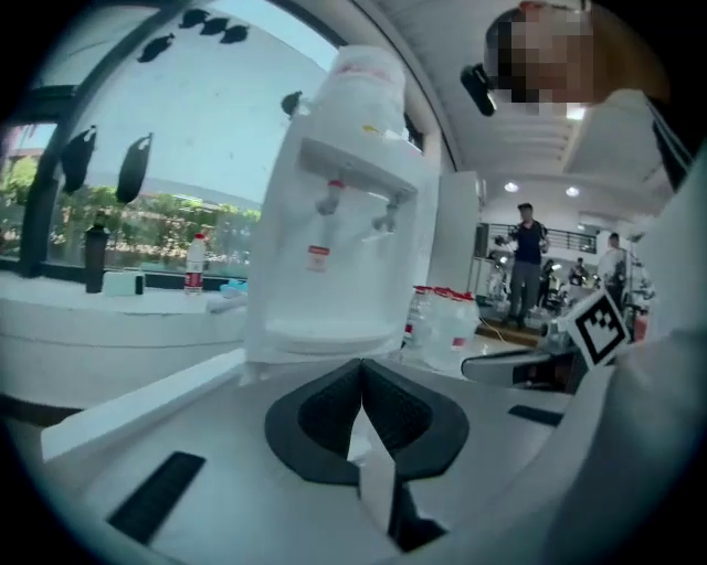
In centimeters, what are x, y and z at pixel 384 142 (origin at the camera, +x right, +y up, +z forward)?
(5.3, 25.8, 25.7)

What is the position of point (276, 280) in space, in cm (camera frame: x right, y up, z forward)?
(-11.8, 0.0, 23.2)

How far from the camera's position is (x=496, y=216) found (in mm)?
5721

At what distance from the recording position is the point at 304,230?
252 mm

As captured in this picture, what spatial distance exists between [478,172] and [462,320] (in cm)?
301.5

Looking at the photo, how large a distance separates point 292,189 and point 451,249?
1694 mm

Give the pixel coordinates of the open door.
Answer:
(145,392)

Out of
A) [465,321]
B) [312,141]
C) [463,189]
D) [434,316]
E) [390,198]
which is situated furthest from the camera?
[463,189]

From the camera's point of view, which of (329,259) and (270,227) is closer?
(270,227)

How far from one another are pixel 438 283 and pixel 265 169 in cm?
168.3

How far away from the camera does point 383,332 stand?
0.947ft

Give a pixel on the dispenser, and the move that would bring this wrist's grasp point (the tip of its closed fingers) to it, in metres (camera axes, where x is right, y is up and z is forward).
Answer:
[330, 220], offset (-0.052, 0.157, 0.164)

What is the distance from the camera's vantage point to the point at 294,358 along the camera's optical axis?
0.780ft

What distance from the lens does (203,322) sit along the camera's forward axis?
0.351 metres

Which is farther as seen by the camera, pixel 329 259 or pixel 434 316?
pixel 434 316

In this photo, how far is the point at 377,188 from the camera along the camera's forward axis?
0.300 m

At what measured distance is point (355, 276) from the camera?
30.7 centimetres

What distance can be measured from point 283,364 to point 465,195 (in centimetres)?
202.9

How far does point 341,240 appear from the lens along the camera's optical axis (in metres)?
0.287
